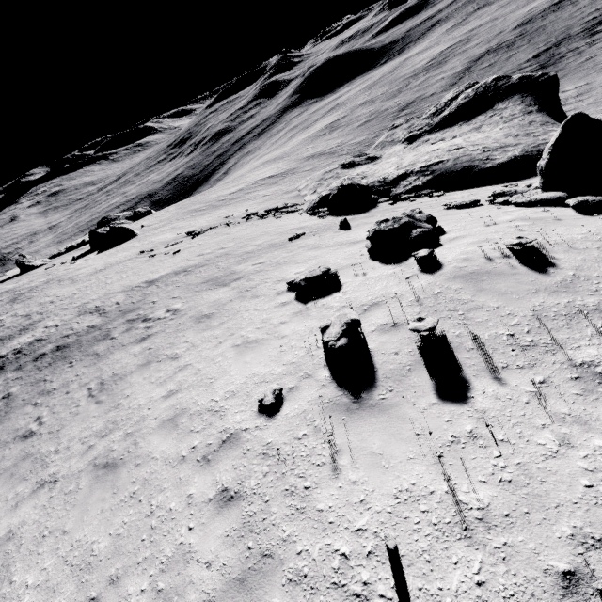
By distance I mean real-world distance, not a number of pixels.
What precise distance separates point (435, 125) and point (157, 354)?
37.6 metres

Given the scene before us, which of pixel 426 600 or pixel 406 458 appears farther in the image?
pixel 406 458

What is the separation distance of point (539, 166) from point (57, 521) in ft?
55.8

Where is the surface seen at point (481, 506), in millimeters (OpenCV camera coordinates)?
(1841, 2100, 3076)

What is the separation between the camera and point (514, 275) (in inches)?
246

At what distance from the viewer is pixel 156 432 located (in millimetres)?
6750

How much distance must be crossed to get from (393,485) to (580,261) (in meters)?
6.06

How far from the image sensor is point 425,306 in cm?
633

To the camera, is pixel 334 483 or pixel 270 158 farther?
pixel 270 158

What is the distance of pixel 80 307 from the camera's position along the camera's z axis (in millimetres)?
18984

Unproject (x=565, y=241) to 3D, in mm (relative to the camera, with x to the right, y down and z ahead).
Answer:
(6185, -1395, 7031)

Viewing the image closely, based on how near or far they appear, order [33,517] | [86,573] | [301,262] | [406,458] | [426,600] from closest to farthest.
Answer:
[426,600] → [406,458] → [86,573] → [33,517] → [301,262]

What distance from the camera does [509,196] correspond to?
521 inches

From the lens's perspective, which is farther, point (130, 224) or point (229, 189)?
point (130, 224)

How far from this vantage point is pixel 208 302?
12719 millimetres

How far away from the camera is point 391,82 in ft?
249

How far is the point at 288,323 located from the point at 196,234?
76.8 ft

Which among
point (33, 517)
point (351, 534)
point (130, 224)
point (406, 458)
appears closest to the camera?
point (351, 534)

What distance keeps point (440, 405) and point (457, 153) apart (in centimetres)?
2395

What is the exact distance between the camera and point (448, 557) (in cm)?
279

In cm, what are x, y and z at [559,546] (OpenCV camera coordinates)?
(224, 212, 261)

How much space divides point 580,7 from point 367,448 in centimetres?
8146

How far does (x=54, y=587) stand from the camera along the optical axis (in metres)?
4.82
